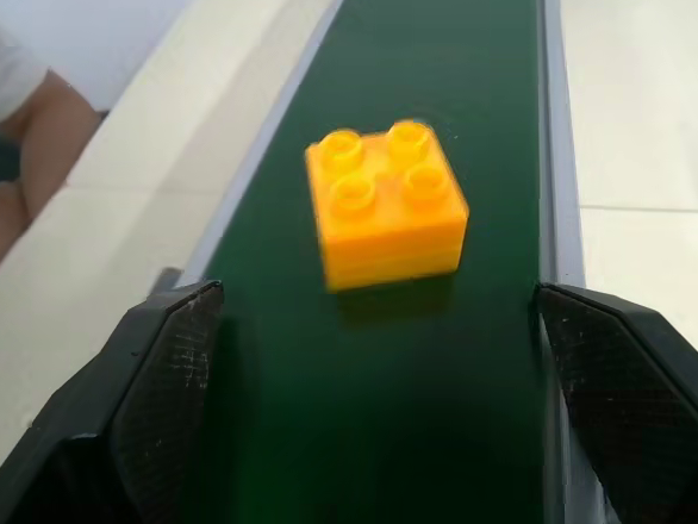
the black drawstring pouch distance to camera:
no black drawstring pouch in view
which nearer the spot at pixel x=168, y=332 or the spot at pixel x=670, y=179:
the spot at pixel x=168, y=332
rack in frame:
no
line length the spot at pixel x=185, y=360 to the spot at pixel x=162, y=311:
1 cm
